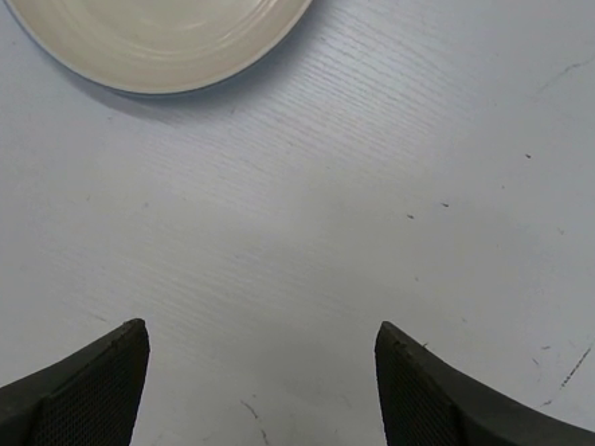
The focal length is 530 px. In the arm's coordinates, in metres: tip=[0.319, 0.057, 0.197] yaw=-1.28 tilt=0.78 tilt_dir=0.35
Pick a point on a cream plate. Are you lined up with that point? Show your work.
Cream plate: at (145, 18)
Where the gripper would land if it went straight down: (289, 267)
Gap right in the picture ≈ -0.089 m
Gap up in the picture ≈ 0.151 m
Picture right, in the arm's axes = (cos(yaw), sin(yaw)) = (cos(-1.28), sin(-1.28)) = (0.287, -0.958)
Picture up, in the arm's axes = (-sin(yaw), cos(yaw)) = (0.958, 0.287)
Move = gap right · picture right + gap up · picture up = -0.089 · (0.287, -0.958) + 0.151 · (0.958, 0.287) = (0.119, 0.129) m
Goal = tip + move = (0.319, 0.057) + (0.119, 0.129) = (0.438, 0.186) m
Distance to move = √(0.119² + 0.129²) = 0.176 m
Lined up (within 0.02 m)? 0.176 ≥ 0.02, so no
